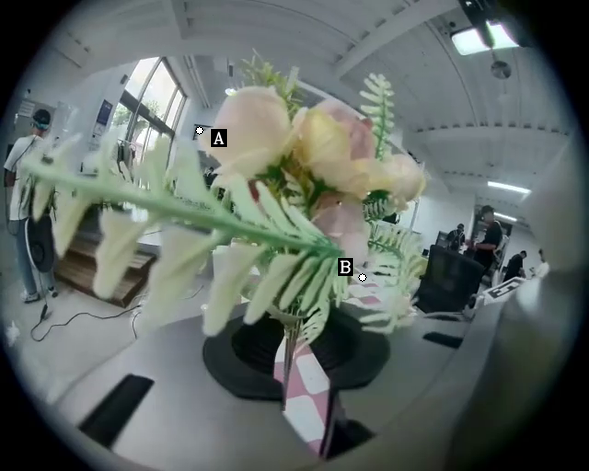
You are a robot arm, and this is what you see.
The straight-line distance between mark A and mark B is 714.9 centimetres.
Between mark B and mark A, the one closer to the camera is mark B.
